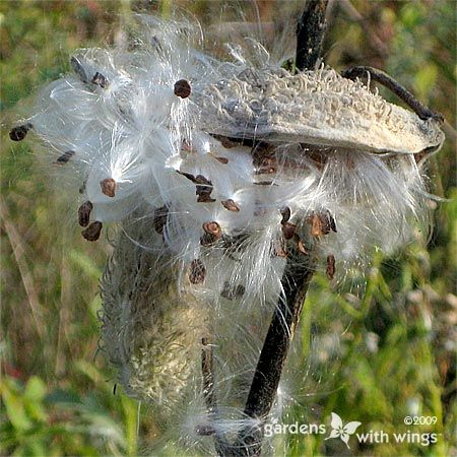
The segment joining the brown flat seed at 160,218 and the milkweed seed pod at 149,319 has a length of 3 cm.
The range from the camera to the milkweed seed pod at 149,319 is 40 cm.
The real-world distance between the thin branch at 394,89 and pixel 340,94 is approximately 3 cm.
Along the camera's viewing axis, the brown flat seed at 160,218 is 39 cm out.
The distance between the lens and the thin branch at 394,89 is 40 cm.
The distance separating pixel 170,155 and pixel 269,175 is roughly 3 cm.
